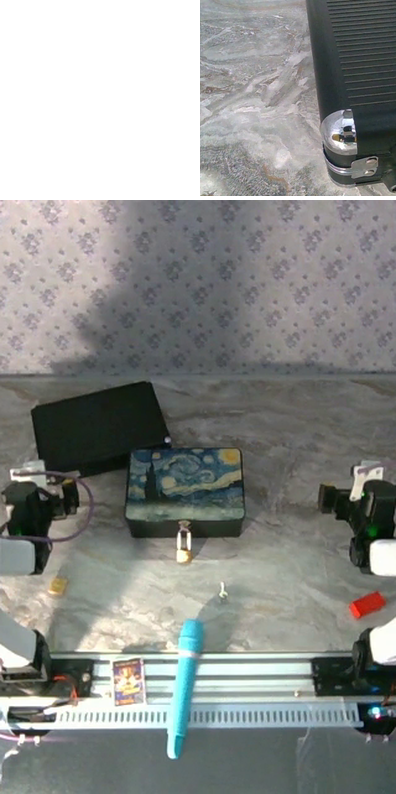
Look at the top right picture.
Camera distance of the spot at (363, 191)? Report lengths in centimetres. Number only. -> 14.6
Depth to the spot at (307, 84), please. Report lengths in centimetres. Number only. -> 21.7
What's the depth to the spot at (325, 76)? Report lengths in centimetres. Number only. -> 12.8
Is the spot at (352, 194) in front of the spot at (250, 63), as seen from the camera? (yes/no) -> yes
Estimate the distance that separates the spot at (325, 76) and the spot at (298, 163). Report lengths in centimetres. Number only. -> 7.0
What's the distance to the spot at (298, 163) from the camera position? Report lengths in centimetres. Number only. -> 16.8
